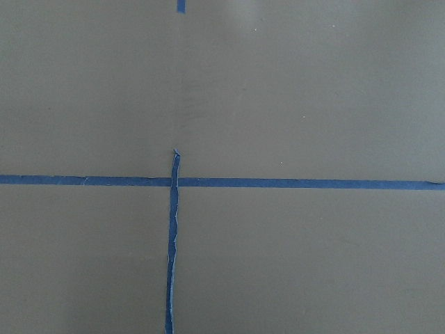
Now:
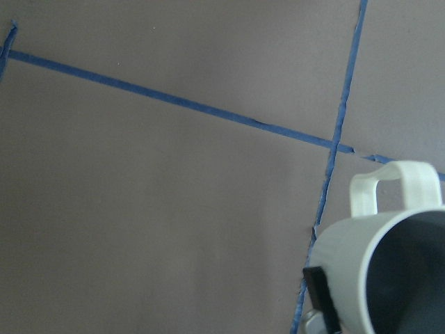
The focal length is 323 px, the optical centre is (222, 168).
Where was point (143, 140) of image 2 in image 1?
[327, 234]
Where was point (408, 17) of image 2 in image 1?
out of view
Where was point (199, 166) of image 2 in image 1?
[391, 247]
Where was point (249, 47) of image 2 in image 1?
[400, 111]
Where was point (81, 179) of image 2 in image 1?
[279, 292]
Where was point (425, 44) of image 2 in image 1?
out of view
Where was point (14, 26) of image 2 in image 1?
[177, 154]
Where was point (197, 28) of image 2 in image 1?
[344, 107]
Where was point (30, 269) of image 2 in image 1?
out of view
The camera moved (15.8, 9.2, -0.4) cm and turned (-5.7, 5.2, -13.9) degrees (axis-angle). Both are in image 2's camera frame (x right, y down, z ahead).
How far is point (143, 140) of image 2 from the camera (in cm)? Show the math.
Match in image 1: (327, 234)
Lens distortion: small
Without the rotation = (327, 234) rotated by (5.7, -5.2, 13.9) degrees = (280, 219)
Shift in x = 280 − 143 = 137 px
Pixels from centre = 280 − 222 = 58 px
Depth = (focal length × move right − pixels from centre × move ahead) ÷ shift = (323 × 15.8 − 58 × (-0.4)) ÷ 137 = (5103.4 − (-23.2)) ÷ 137 = 5126.6 ÷ 137 = 37.4 cm
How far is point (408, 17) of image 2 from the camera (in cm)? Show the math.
Match in image 1: out of view, so can't triangulate
Estimated depth ≈ 43.5 cm
